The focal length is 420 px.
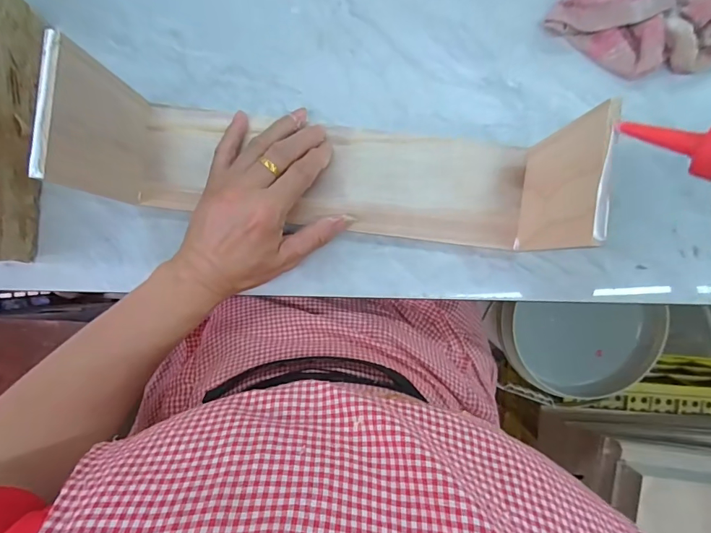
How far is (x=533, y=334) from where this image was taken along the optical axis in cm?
72.8

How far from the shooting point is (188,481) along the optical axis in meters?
0.16

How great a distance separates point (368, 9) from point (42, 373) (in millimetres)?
378

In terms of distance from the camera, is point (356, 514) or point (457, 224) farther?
point (457, 224)

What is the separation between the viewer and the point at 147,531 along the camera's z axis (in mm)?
141

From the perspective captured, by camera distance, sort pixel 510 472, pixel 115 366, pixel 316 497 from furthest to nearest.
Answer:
pixel 115 366 > pixel 510 472 > pixel 316 497

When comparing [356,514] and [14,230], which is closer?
[356,514]

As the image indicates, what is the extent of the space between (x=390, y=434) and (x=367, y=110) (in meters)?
0.28

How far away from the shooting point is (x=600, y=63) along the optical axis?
14.25 inches

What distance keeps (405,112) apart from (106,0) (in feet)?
0.92

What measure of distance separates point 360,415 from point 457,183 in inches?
9.14

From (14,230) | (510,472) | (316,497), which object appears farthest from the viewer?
(14,230)

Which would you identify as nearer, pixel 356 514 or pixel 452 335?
pixel 356 514

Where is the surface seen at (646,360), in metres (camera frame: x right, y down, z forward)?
(0.485, 0.157, 0.699)

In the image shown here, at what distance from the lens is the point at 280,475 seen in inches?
6.40

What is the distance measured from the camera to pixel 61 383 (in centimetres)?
26.8

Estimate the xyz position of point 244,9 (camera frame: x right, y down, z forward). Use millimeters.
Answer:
(-97, -224, 366)

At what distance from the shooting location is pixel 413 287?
36.8 cm

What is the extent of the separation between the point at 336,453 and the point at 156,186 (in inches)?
11.29

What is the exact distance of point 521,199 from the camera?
357 millimetres

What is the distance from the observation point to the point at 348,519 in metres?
0.16

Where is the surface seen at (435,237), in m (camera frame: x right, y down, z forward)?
(0.069, -0.025, 0.364)

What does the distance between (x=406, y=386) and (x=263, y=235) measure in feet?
0.55
